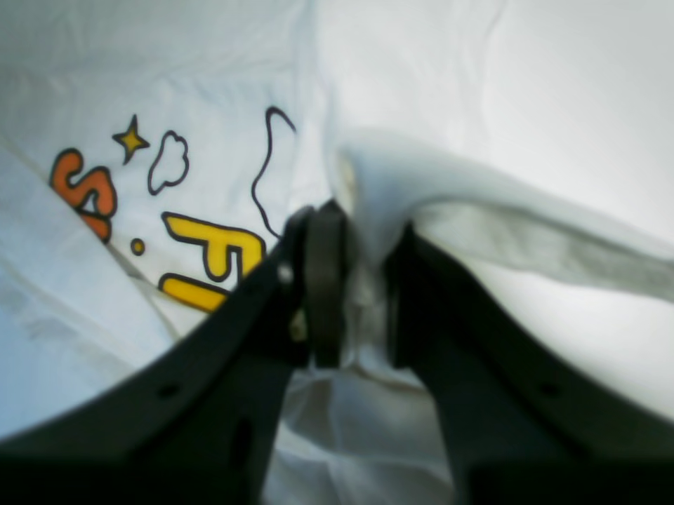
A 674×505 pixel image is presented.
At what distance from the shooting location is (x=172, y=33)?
0.790 ft

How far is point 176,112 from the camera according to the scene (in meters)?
0.236

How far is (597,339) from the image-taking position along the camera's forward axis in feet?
0.486

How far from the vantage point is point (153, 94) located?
0.245 meters

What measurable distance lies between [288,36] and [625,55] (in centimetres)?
15.7

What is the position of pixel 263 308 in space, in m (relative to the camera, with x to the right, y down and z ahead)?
(-0.015, 0.011, 0.080)

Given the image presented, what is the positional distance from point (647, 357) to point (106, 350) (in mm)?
287

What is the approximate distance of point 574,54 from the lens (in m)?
0.155

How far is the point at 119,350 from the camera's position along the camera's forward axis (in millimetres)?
244

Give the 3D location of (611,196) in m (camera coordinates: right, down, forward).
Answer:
(0.112, -0.023, 0.150)

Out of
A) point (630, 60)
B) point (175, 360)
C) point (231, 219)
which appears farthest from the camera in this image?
point (231, 219)

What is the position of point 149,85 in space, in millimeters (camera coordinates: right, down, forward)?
(-117, -104, 247)

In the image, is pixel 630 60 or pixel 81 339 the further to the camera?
pixel 81 339

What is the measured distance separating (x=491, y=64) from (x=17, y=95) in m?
0.345

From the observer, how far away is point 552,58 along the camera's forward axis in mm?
158

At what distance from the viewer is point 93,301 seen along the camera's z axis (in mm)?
257

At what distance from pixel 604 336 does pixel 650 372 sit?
0.072ft

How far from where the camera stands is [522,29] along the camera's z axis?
6.41 inches

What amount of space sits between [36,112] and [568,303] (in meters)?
0.369

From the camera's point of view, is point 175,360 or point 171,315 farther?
point 171,315

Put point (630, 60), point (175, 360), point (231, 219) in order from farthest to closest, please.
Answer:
point (231, 219) → point (630, 60) → point (175, 360)

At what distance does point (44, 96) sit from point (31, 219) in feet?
0.299

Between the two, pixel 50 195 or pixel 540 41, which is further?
pixel 50 195
